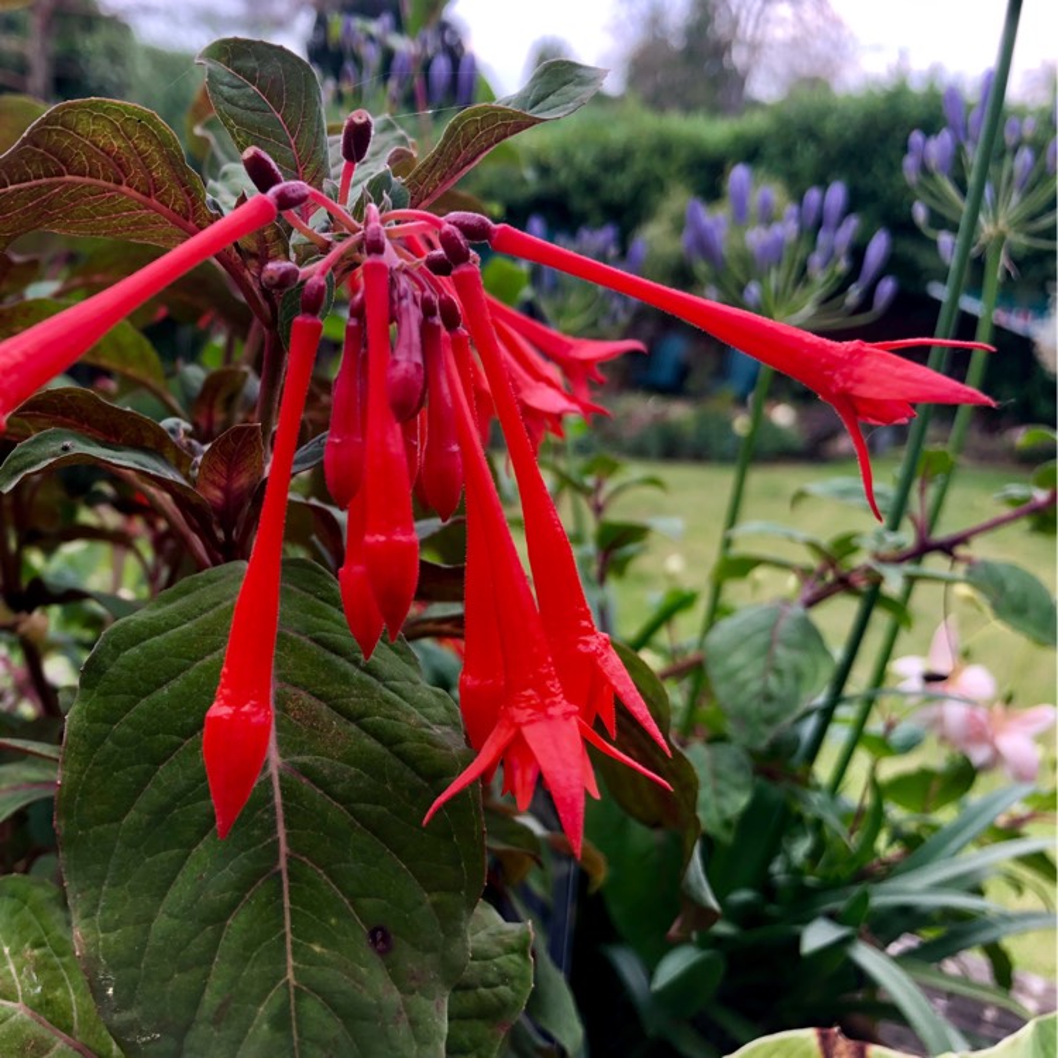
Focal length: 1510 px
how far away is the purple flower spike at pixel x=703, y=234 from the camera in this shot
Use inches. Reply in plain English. The purple flower spike at pixel x=703, y=234 appears at a camera distance of 33.5 inches.
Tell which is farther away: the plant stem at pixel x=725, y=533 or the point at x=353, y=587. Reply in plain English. Of the pair the plant stem at pixel x=725, y=533 and the point at x=353, y=587, the one farther out is the plant stem at pixel x=725, y=533.
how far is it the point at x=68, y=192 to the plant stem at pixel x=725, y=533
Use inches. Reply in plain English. The distance of the point at x=68, y=192 from the plant stem at pixel x=725, y=533 is about 15.4 inches.
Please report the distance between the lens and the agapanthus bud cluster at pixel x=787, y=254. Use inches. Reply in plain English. The scene depth at the agapanthus bud cluster at pixel x=787, y=254 is 32.8 inches.
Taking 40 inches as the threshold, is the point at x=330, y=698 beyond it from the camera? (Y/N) N
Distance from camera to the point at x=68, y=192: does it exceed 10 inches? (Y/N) Y
